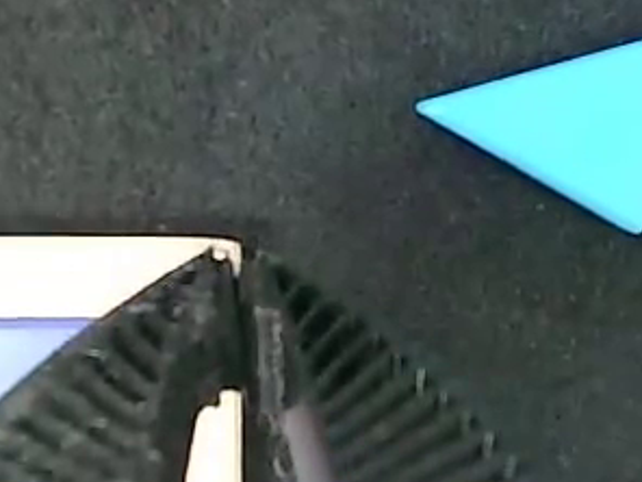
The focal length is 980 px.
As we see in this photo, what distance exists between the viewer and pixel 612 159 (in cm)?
13.5

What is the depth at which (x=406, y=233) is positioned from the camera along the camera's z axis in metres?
0.143

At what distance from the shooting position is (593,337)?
14.6 cm

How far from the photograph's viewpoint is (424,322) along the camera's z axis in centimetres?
14.6

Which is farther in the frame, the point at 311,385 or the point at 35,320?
the point at 35,320

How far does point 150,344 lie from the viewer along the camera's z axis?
0.111 metres

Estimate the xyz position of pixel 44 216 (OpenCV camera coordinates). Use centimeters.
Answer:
(-4.0, -0.4, 14.3)

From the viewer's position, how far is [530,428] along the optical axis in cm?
14.9

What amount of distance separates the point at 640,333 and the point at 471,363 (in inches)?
0.98

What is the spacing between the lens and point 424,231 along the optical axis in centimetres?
14.3

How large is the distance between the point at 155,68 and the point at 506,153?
5.1 cm

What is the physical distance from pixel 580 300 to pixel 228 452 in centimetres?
5.5

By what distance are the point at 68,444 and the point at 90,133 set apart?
5.8 centimetres

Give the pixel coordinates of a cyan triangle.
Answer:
[612,111]

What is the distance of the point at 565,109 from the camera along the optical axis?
0.135 metres

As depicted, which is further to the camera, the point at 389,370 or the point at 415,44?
the point at 415,44

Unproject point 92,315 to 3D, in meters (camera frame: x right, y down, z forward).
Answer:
(-0.032, 0.010, 0.139)
